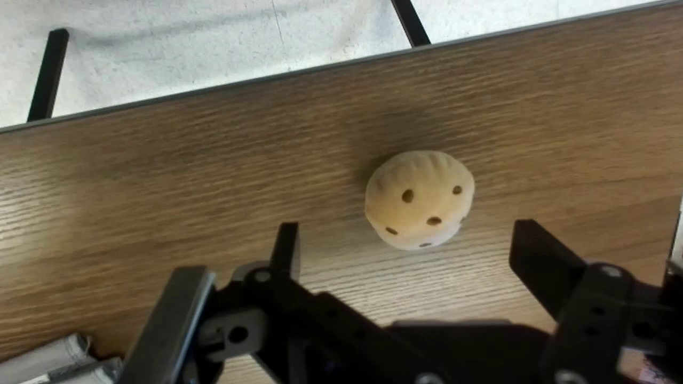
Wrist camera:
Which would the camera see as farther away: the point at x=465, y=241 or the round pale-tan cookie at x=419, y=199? The point at x=465, y=241
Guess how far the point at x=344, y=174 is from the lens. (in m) 0.20 m
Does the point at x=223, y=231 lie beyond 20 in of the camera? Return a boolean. False
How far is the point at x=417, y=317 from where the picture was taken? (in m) 0.24 m
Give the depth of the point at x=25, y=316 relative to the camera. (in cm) 21 cm
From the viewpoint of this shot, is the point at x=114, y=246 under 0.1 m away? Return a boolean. False
